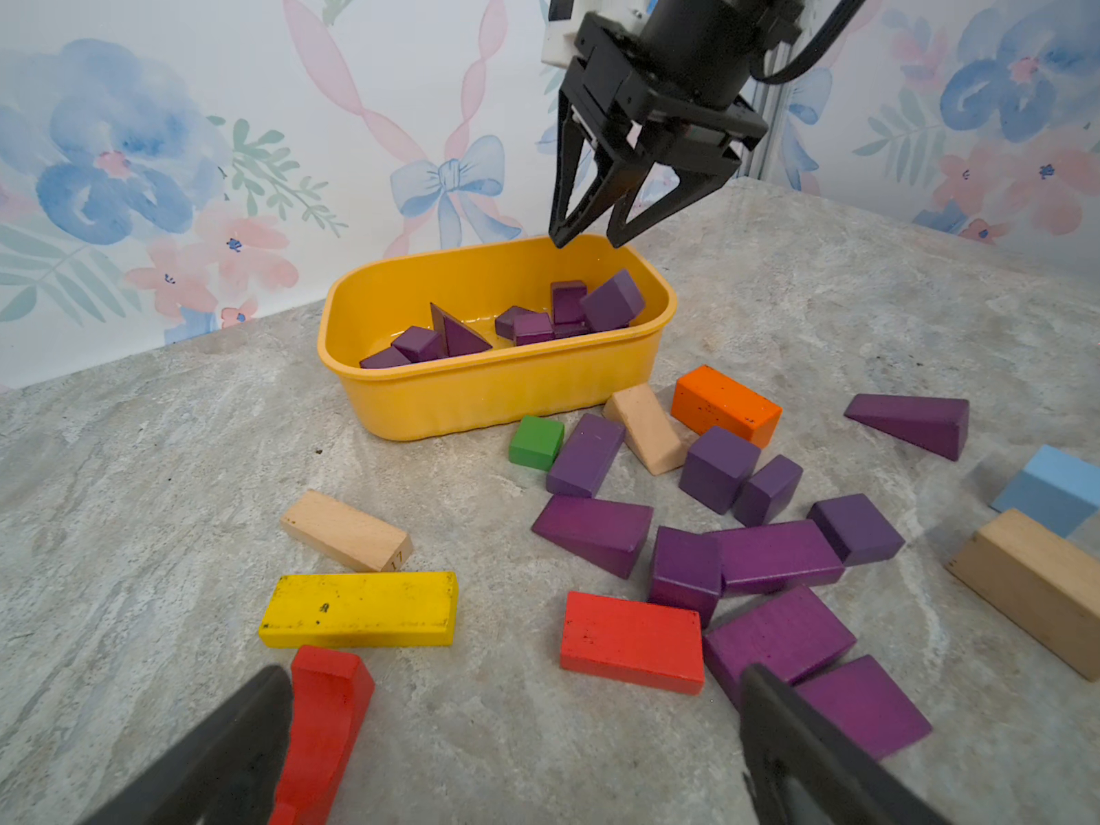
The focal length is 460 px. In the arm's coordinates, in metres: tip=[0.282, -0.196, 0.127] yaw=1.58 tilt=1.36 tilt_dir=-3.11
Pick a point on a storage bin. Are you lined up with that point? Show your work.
Storage bin: at (493, 393)
Where the gripper would land, going straight down: below the picture
Gap right in the picture ≈ -0.022 m
Gap up in the picture ≈ 0.200 m
Picture right, in the arm's axes = (cos(yaw), sin(yaw)) = (cos(1.58), sin(1.58)) = (-0.009, 1.000)
Picture up, in the arm's axes = (-sin(yaw), cos(yaw)) = (-1.000, -0.009)
Move = gap right * picture right + gap up * picture up = -0.022 * (-0.009, 1.000) + 0.200 * (-1.000, -0.009) = (-0.200, -0.024) m
New position = tip + move = (0.282, -0.196) + (-0.200, -0.024) = (0.082, -0.220) m
Length of the move = sqrt((-0.200)^2 + (-0.024)^2) = 0.201 m
Lined up (within 0.02 m)? 0.201 >= 0.02, so no
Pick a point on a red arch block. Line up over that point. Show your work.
Red arch block: at (324, 713)
Where the gripper would land, going straight down: below the picture
Gap right in the picture ≈ -0.086 m
Gap up in the picture ≈ 0.033 m
Picture right, in the arm's axes = (cos(yaw), sin(yaw)) = (cos(1.58), sin(1.58)) = (-0.009, 1.000)
Picture up, in the arm's axes = (-sin(yaw), cos(yaw)) = (-1.000, -0.009)
Move = gap right * picture right + gap up * picture up = -0.086 * (-0.009, 1.000) + 0.033 * (-1.000, -0.009) = (-0.032, -0.086) m
New position = tip + move = (0.282, -0.196) + (-0.032, -0.086) = (0.250, -0.282) m
Length of the move = sqrt((-0.032)^2 + (-0.086)^2) = 0.092 m
Lined up to begin with (within 0.02 m)? 0.092 >= 0.02, so no
